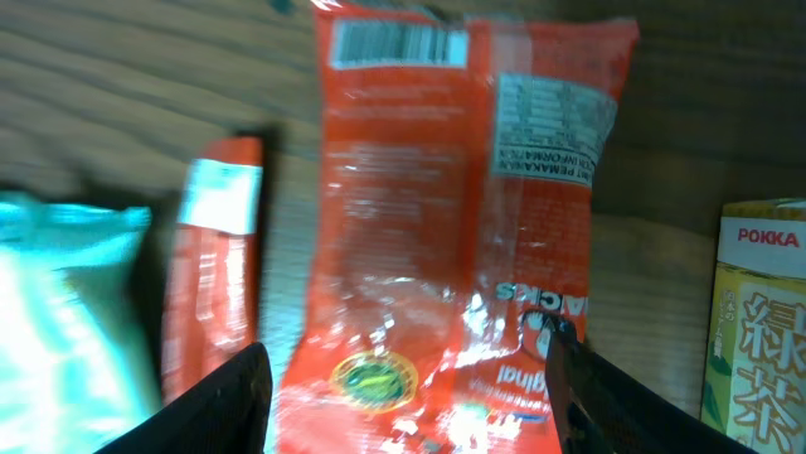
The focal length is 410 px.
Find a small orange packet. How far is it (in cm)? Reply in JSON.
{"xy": [471, 102], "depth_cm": 12.4}
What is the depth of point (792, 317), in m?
0.120
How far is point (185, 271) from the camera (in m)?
0.153
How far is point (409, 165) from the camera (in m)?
0.127
